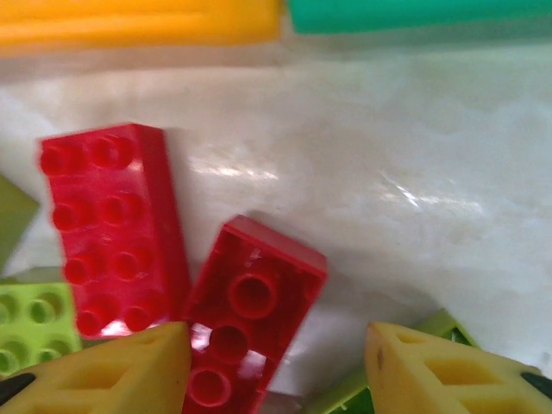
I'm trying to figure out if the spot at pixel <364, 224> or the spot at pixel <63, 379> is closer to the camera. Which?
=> The spot at pixel <63, 379>.
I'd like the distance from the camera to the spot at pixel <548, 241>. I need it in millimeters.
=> About 103 mm.
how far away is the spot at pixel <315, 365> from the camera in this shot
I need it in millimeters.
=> I'd estimate 118 mm.
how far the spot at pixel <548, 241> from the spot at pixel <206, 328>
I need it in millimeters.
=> I'd say 107 mm.
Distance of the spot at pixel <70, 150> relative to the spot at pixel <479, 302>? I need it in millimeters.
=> Somewhere around 135 mm.
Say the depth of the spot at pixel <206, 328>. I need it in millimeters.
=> The spot at pixel <206, 328> sits about 99 mm away.
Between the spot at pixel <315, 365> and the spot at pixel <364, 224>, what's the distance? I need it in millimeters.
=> That's roughly 52 mm.
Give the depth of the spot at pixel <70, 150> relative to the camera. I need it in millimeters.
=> Somewhere near 100 mm.
